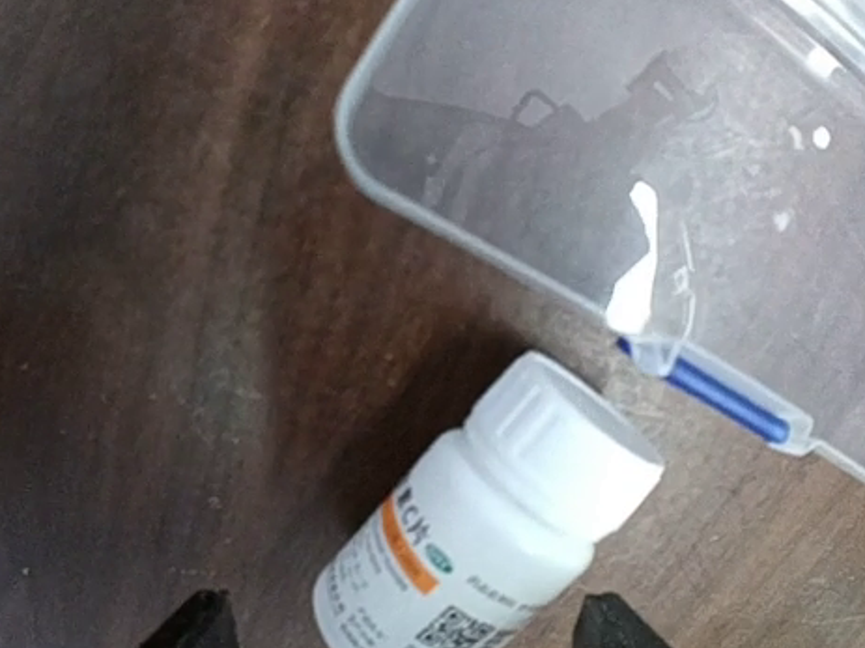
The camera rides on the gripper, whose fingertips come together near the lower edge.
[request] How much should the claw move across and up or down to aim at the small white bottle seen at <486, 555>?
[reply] To point right at the small white bottle seen at <486, 555>, I need to shift 1.1cm right and 1.8cm up.
